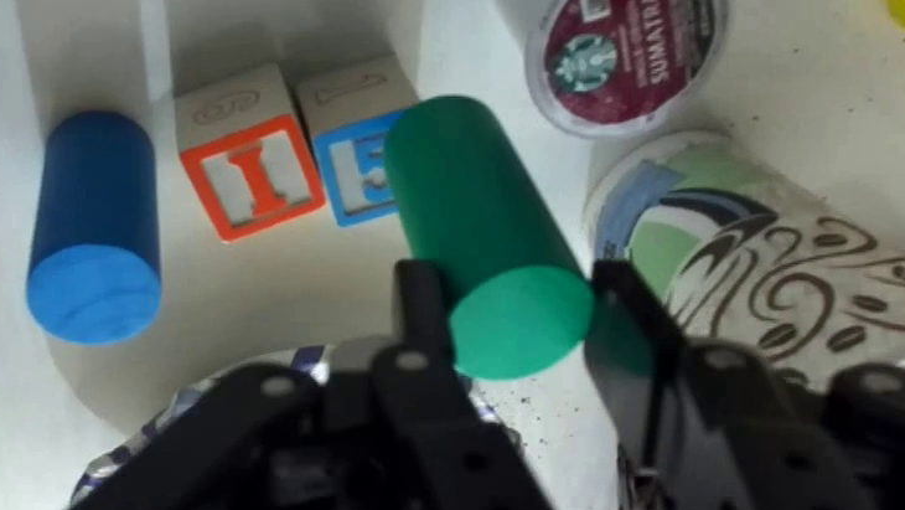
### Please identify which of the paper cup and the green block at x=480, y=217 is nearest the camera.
green block

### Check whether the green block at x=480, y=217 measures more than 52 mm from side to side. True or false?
False

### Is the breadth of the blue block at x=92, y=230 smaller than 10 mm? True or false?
False

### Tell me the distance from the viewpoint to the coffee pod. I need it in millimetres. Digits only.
204

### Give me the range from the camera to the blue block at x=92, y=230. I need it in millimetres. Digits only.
197

